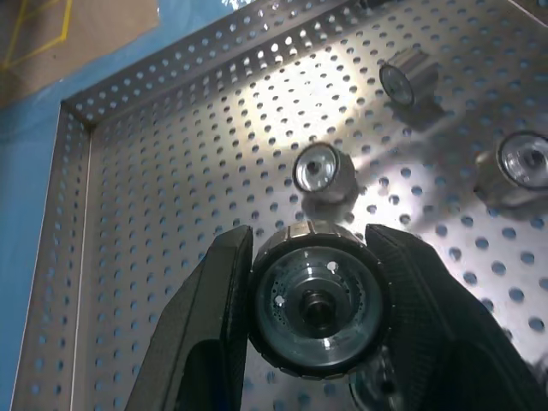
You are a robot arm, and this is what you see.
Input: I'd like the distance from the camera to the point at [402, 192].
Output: 208 mm
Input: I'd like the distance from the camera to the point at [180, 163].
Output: 293 mm
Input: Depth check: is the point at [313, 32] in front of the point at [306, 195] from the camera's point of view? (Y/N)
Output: N
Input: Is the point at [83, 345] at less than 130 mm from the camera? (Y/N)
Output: N
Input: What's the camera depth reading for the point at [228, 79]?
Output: 321 mm
